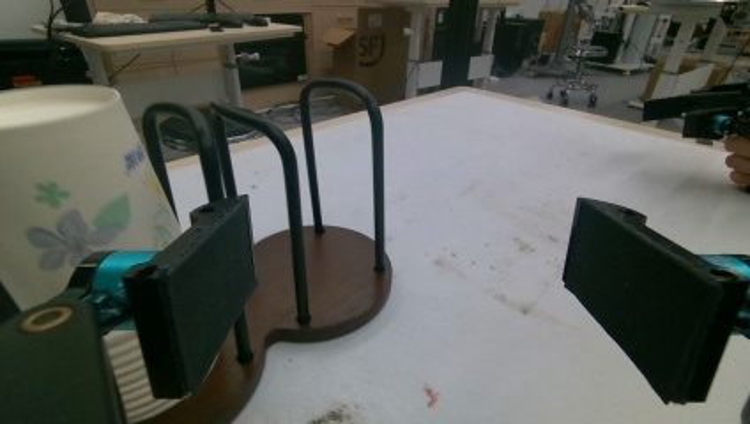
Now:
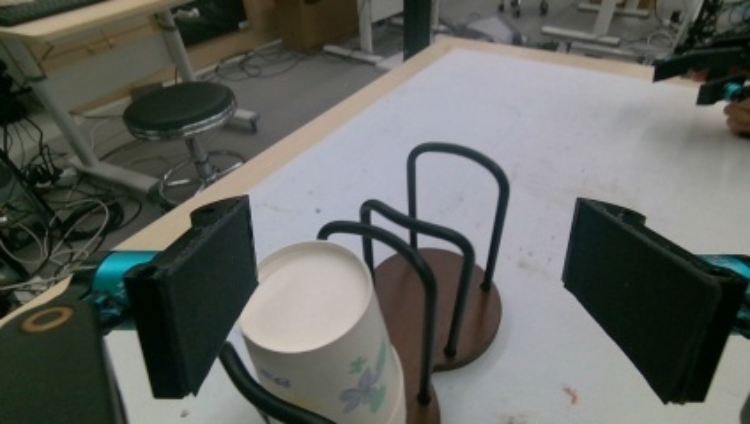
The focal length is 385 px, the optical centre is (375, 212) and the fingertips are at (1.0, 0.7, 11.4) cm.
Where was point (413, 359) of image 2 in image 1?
[257, 320]
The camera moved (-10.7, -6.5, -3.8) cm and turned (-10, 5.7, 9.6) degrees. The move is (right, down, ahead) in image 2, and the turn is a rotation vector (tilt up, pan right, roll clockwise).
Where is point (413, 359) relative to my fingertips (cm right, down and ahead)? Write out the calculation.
Match in image 1: (257, 320)
Lens distortion: small
Without the rotation = (257, 320) rotated by (10, -5.7, -9.6) degrees = (233, 274)
Shift in x = 233 - 413 = -180 px
Pixels from centre = 233 - 375 = -142 px
Depth = (focal length · move right - pixels from centre · move ahead) / shift = (385 · (-10.7) - (-142) · (-3.8)) / (-180) = (-4119.5 - 539.6) / (-180) = -4659.1 / (-180) = 25.9 cm
Right of the camera = (x - centre x) · depth / focal length = (413 - 375) · 25.9 / 385 = 2.6 cm
Down from the camera = (y - centre y) · depth / focal length = (359 - 212) · 25.9 / 385 = 9.9 cm
Offset = (right, down, depth) - fingertips = (2.6, 9.9, 25.9) - (1.0, 0.7, 11.4) = (1.6, 9.2, 14.5) cm
Is that point where the fingertips would close? no
